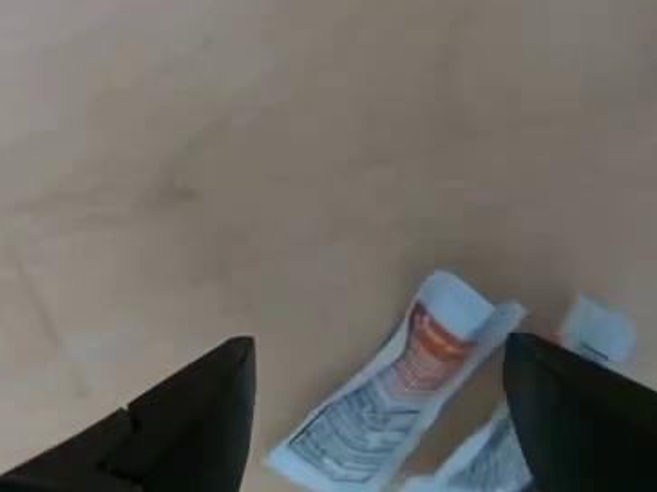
Measured at the fingertips, my distance to the white-and-red sachets seen at 377,407 is 0.9 in.
